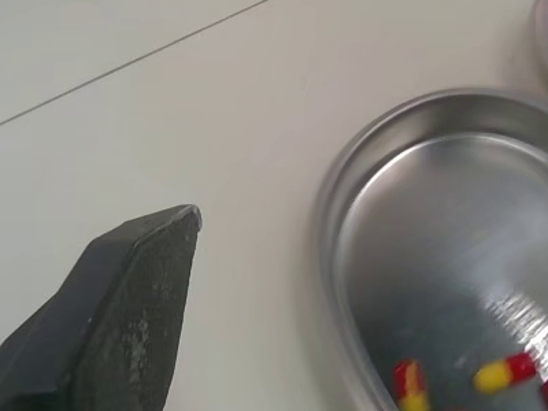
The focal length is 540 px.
How much distance separates the camera from the surface at [529, 280]?
A. 7 cm
B. 11 cm
C. 18 cm
C
Which object, the surface at [419, 70] or the surface at [411, 373], has more distance to the camera?
A. the surface at [411, 373]
B. the surface at [419, 70]
B
the depth at the surface at [350, 344]?
A. 31 cm
B. 17 cm
B
As seen in the photo, which lies farther from the camera: the surface at [143, 407] or the surface at [477, 225]?
A. the surface at [477, 225]
B. the surface at [143, 407]
A
What is the distance between the camera and the surface at [530, 230]?
A. 35 cm
B. 18 cm
B
Can you estimate how far the surface at [411, 373] is from the surface at [143, 407]?
A. 11 cm
B. 5 cm
C. 7 cm
A
